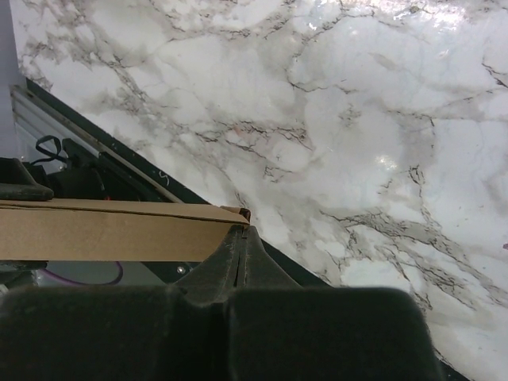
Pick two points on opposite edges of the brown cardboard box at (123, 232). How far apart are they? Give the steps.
Actual span ~ 2.9 cm
Edge pixels: (123, 260), (124, 202)
Apparent span = sqrt((124 - 123)**2 + (260 - 202)**2) = 58 px
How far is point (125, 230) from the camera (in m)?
0.144
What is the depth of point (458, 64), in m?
0.179
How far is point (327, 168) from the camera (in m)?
0.247
